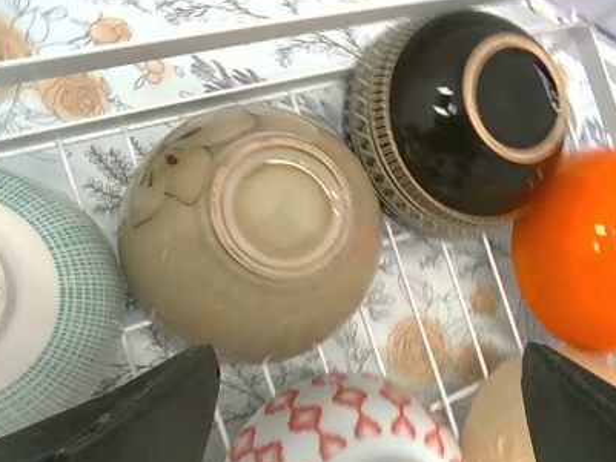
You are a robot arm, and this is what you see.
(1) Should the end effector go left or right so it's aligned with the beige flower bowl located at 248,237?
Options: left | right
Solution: left
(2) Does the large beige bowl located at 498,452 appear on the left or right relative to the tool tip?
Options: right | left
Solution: right
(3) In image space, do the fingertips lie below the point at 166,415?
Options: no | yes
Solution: no
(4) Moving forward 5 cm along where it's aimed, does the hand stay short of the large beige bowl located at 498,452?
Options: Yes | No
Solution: No
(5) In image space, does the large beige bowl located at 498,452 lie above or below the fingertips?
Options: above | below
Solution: below
